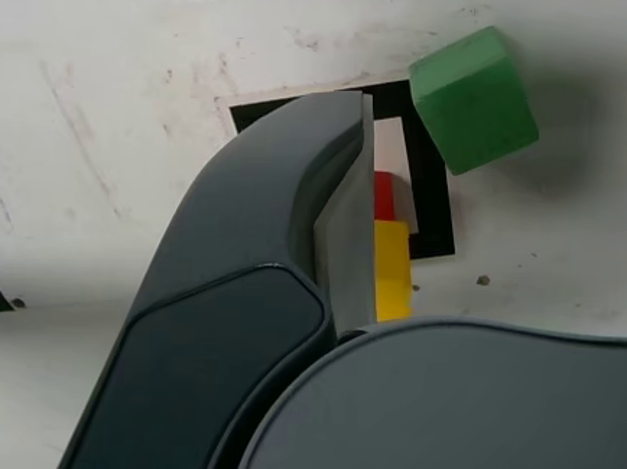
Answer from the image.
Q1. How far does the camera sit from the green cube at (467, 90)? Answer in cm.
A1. 22.0cm.

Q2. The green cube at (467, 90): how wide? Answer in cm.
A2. 4.0cm.

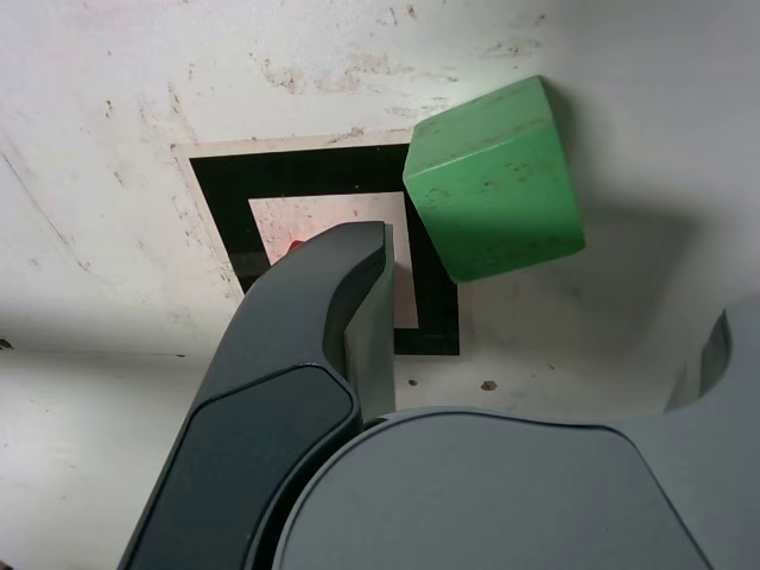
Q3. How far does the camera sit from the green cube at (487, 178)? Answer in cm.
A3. 12.0cm.

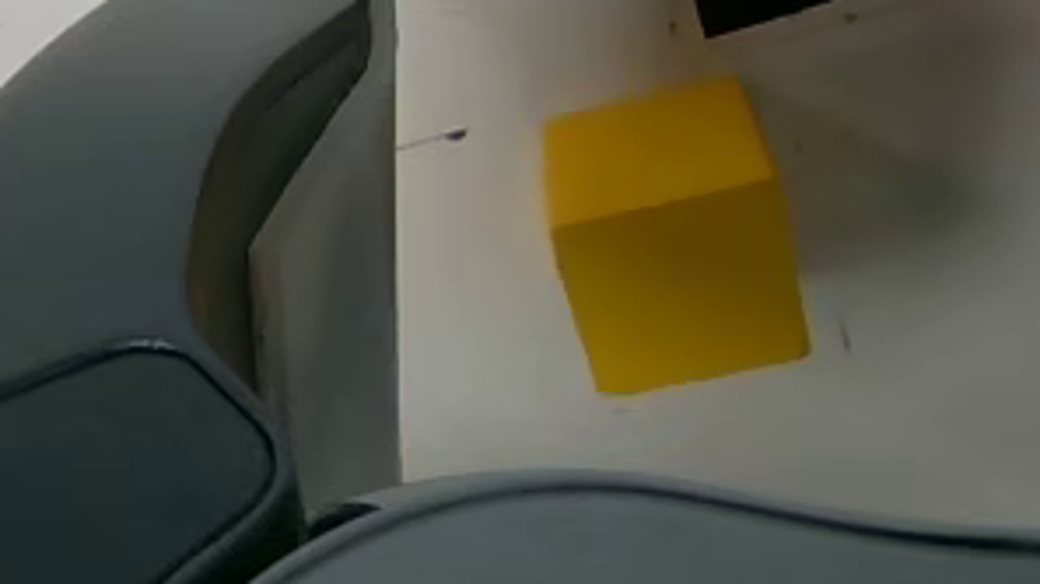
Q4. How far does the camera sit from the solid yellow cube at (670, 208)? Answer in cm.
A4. 23.6cm.

